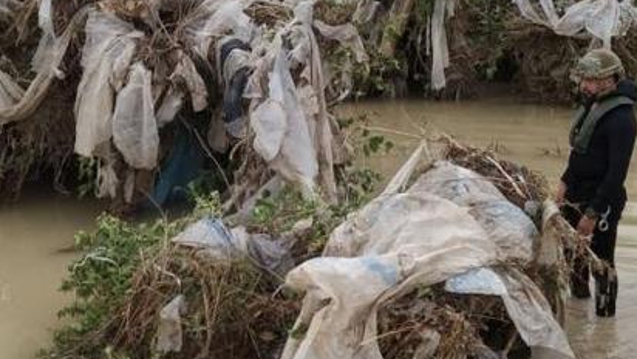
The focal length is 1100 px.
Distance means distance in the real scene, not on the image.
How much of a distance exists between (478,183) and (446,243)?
549 millimetres

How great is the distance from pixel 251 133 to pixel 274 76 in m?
0.31

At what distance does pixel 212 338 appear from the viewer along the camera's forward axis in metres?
4.21

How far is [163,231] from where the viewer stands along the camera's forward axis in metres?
4.65

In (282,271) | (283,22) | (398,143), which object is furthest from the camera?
(398,143)

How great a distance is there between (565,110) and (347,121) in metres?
3.56

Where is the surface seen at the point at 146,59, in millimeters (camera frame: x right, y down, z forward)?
(-969, -673, 6106)

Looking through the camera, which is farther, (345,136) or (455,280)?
(345,136)

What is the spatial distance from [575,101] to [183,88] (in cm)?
452

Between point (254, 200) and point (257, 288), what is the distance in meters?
1.16

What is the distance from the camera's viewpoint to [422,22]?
9558 mm

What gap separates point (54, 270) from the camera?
5807 mm

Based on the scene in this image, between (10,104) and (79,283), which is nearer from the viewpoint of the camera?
(79,283)

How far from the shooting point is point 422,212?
4152mm

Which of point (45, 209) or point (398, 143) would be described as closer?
point (45, 209)

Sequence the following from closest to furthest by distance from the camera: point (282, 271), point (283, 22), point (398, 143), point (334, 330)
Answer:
point (334, 330)
point (282, 271)
point (283, 22)
point (398, 143)

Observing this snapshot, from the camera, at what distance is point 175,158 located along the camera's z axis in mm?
6330

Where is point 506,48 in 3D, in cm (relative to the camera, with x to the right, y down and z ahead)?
(164, -114, 964)

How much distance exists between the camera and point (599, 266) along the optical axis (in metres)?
4.41

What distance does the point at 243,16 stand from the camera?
616cm

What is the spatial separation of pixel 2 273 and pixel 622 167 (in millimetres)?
3190

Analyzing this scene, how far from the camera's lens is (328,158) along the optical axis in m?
5.63

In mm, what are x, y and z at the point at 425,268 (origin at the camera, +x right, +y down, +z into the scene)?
(372, 307, 3864)
